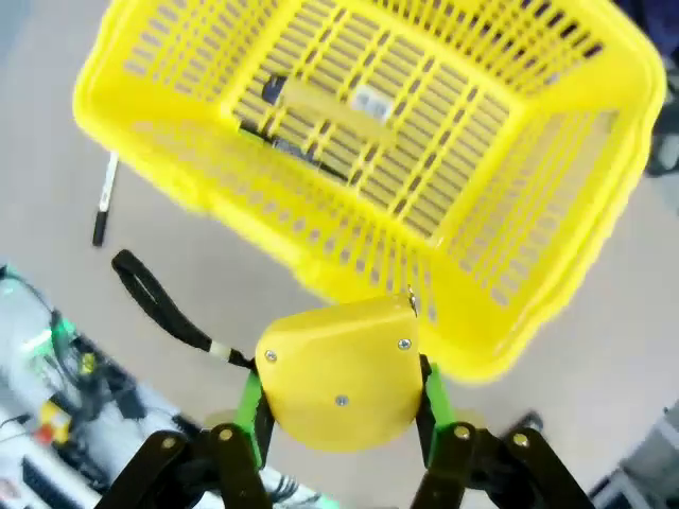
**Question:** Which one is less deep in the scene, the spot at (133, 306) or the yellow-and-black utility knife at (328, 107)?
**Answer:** It looks like the yellow-and-black utility knife at (328, 107) is nearer.

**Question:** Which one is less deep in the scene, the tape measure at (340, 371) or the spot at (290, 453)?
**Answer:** It looks like the tape measure at (340, 371) is nearer.

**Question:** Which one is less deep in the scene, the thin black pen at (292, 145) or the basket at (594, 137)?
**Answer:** It looks like the basket is nearer.

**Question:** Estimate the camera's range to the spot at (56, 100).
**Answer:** The spot at (56, 100) sits about 396 millimetres away.

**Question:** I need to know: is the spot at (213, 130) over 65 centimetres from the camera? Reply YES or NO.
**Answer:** NO

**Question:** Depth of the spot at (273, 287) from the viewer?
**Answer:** Roughly 423 millimetres from the viewpoint.

